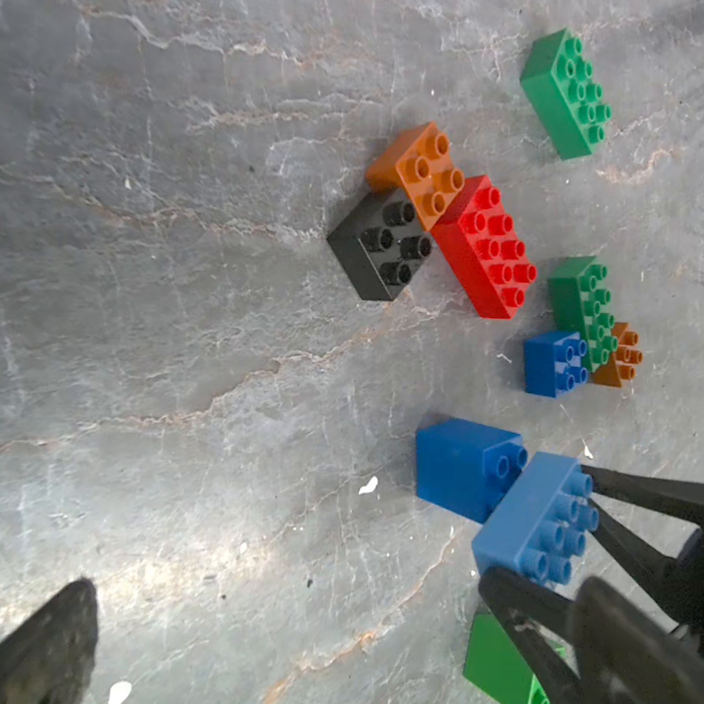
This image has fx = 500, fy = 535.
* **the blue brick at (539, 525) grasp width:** 3.8 centimeters
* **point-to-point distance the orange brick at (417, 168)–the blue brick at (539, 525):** 14.2 centimeters
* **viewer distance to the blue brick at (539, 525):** 19.4 centimeters
